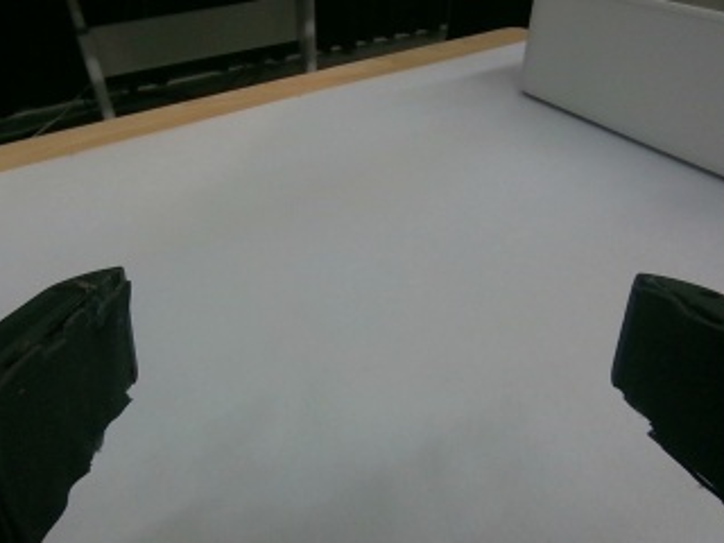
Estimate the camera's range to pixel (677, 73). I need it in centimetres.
I'd estimate 34.1 centimetres.
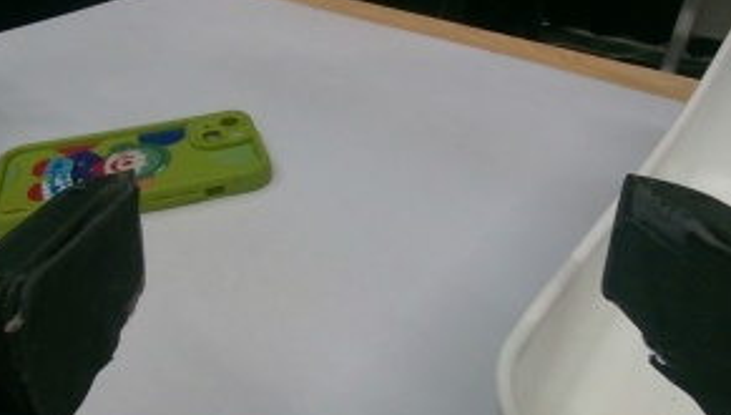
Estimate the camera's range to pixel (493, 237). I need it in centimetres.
I'd estimate 27.7 centimetres.
